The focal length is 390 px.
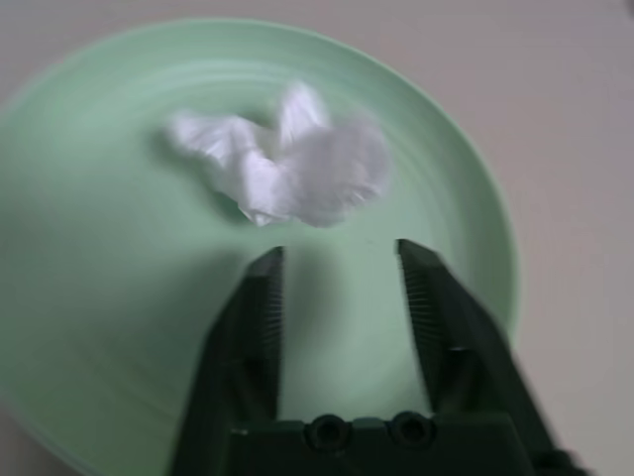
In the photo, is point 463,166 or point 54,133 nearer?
point 54,133

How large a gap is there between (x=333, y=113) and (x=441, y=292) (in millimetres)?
120

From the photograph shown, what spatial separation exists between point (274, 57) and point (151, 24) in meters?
0.07

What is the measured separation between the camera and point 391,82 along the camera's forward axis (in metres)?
0.19

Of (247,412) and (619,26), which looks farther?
(619,26)

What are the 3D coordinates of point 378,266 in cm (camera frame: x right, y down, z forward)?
(2.7, 1.2, 16.1)

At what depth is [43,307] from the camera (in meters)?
0.12

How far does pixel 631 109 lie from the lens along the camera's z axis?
0.923 ft

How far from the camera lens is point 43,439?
0.11 metres

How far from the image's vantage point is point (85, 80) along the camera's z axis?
5.87 inches

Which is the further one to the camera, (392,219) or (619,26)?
(619,26)

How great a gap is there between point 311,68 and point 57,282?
0.14 metres

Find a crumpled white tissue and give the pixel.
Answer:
(281, 164)

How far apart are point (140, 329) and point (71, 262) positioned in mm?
34

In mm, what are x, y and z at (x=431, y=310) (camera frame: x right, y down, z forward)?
(30, 19, 99)

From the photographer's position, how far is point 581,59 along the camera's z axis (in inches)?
11.61

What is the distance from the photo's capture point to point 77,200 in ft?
0.46

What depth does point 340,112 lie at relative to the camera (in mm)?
191
